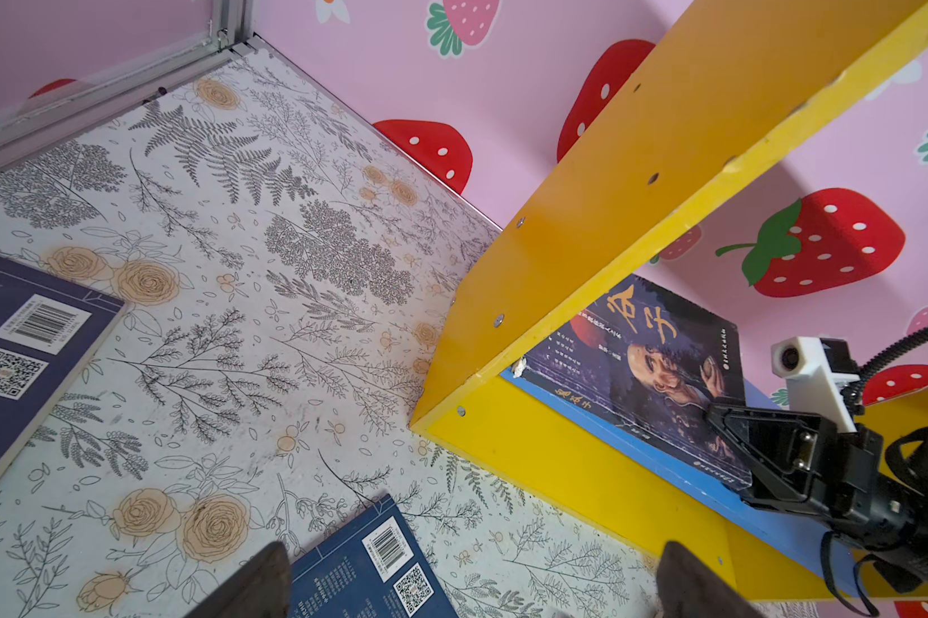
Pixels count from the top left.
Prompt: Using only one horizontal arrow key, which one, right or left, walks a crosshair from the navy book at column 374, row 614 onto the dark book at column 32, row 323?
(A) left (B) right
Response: (A)

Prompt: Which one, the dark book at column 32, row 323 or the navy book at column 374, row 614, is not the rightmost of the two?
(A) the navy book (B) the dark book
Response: (B)

